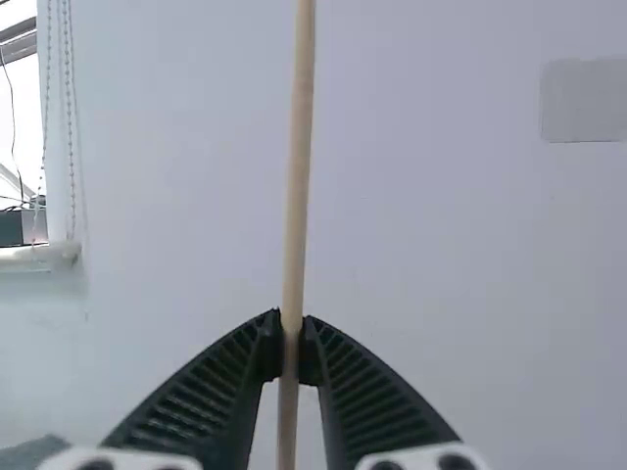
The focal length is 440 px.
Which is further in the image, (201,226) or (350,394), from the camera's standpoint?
(201,226)

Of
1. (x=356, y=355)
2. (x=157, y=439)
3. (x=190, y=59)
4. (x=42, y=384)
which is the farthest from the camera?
(x=42, y=384)

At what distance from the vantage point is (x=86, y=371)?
1.958ft

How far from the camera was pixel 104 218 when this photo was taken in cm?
56.5

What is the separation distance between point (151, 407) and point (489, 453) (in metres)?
0.380

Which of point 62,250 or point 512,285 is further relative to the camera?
point 62,250

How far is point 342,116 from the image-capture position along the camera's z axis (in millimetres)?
420

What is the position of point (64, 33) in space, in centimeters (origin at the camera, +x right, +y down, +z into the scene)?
(-33.5, -26.2, 57.3)

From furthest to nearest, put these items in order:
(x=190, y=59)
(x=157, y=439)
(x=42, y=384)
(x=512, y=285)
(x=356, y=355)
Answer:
(x=42, y=384)
(x=190, y=59)
(x=512, y=285)
(x=356, y=355)
(x=157, y=439)

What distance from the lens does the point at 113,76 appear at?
543 mm

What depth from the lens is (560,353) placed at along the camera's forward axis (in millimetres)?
351

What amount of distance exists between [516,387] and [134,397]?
0.449 m

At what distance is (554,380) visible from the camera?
35.6 centimetres

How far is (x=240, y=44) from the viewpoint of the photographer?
0.466 metres

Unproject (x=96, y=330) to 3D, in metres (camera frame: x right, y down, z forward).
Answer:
(-0.297, 0.124, 0.583)

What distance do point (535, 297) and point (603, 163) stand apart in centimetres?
11.4

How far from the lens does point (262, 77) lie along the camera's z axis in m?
0.458

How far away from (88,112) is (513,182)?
1.670ft

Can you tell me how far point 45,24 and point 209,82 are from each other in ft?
0.954

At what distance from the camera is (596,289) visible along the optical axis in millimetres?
337

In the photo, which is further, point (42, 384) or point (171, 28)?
point (42, 384)

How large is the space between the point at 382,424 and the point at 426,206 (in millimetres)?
322

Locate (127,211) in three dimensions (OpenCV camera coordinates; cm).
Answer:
(-24.0, -3.1, 54.7)
